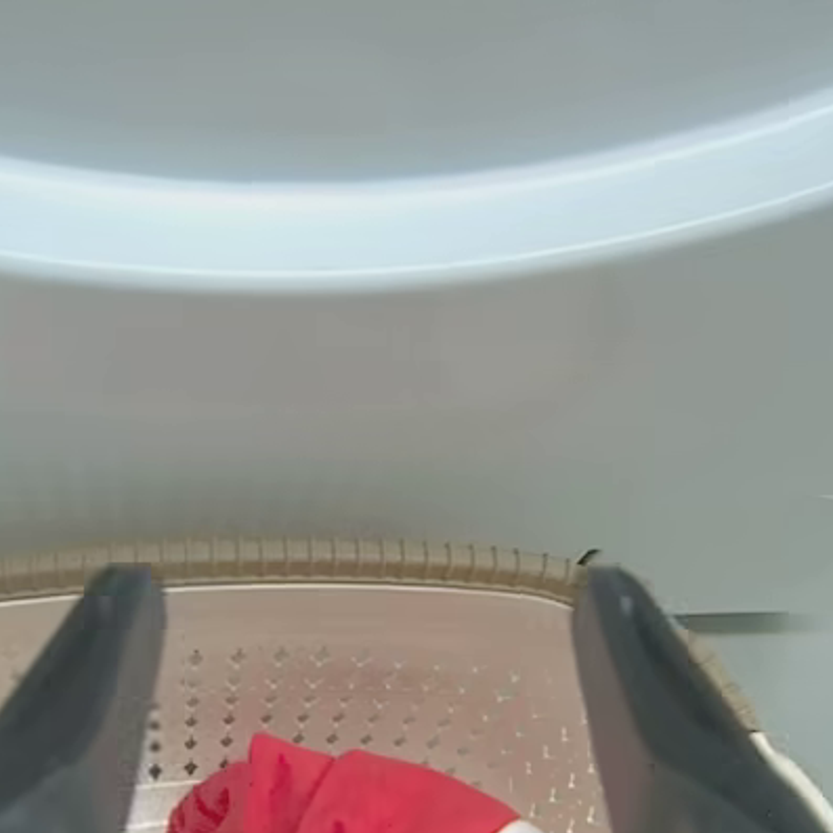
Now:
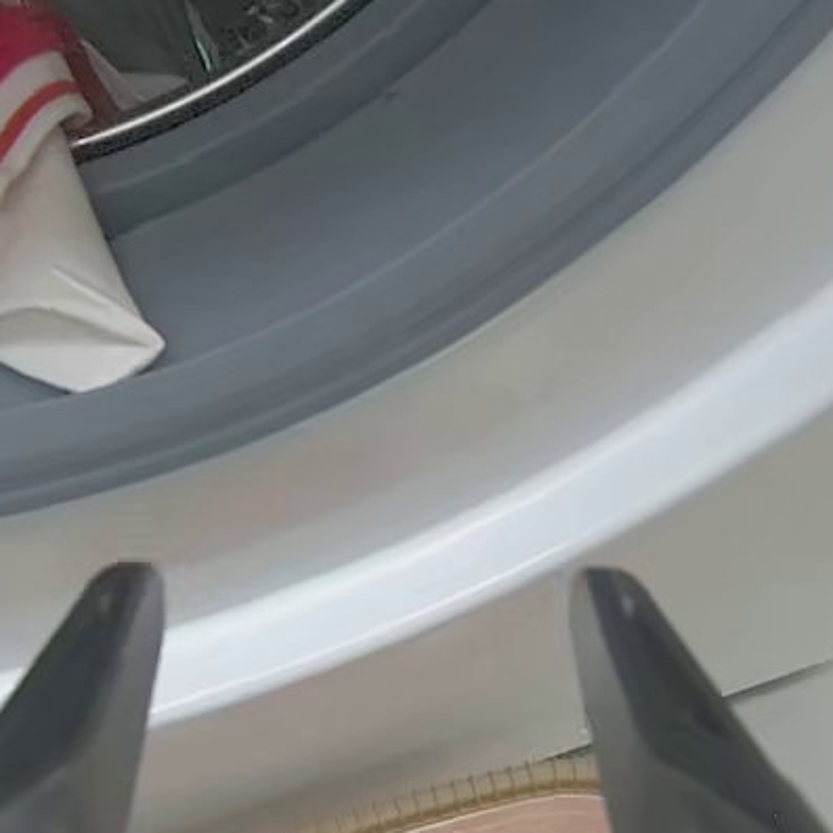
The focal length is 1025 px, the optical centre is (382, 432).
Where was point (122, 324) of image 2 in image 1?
out of view
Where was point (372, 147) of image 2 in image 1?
out of view
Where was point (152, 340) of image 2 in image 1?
out of view
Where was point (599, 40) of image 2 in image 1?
out of view
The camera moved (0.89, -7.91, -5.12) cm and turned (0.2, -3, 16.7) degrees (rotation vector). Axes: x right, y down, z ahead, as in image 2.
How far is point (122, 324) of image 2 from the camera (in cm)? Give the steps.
In image 1: out of view, so can't triangulate
Depth ≈ 17.7 cm
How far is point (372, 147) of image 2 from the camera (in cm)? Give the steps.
In image 1: out of view, so can't triangulate
Depth ≈ 18.4 cm
